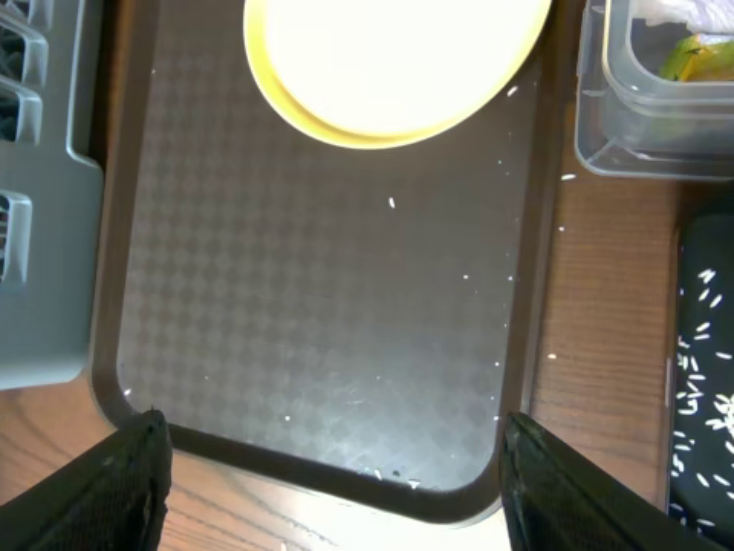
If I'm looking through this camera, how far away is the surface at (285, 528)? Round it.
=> Roughly 0.32 meters from the viewpoint.
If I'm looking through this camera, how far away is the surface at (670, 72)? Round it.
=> Roughly 0.24 meters from the viewpoint.
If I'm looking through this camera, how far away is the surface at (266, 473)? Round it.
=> Roughly 0.32 meters from the viewpoint.
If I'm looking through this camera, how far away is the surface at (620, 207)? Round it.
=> Roughly 0.27 meters from the viewpoint.
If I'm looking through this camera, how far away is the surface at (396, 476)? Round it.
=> Roughly 0.30 meters from the viewpoint.
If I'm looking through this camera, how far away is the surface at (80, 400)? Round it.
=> Roughly 0.37 meters from the viewpoint.
